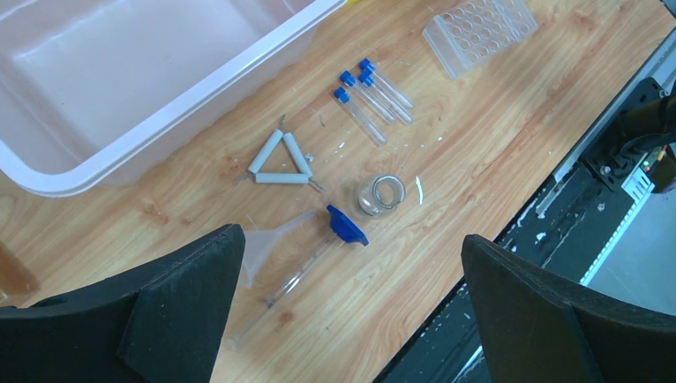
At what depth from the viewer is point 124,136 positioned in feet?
0.832

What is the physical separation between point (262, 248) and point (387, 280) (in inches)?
5.74

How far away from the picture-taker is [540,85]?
0.516 meters

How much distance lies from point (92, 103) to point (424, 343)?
43.1 centimetres

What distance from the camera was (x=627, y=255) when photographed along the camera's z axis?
0.503m

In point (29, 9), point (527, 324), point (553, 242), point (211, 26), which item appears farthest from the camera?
point (553, 242)

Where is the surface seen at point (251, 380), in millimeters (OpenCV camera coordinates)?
(-86, 189, 382)

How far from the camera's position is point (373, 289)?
0.423 metres

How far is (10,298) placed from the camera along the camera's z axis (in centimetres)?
31.4

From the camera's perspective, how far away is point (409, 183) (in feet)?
1.481

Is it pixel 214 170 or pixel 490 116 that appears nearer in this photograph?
pixel 214 170

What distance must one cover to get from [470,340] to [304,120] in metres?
0.319

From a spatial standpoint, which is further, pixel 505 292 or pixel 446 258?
pixel 446 258

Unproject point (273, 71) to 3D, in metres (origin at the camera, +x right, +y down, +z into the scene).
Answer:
(-0.065, -0.122, 0.389)

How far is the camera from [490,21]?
493 mm

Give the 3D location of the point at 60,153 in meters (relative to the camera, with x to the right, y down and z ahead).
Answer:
(-0.224, -0.031, 0.313)

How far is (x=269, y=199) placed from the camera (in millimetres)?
412

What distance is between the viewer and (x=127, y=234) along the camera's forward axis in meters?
0.377

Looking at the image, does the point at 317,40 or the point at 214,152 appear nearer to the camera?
the point at 214,152

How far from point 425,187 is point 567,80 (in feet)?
0.918

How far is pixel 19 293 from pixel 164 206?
0.430ft

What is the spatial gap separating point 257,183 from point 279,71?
0.403 ft

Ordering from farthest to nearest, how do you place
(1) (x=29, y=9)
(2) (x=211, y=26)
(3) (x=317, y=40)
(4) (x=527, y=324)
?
(3) (x=317, y=40)
(2) (x=211, y=26)
(1) (x=29, y=9)
(4) (x=527, y=324)
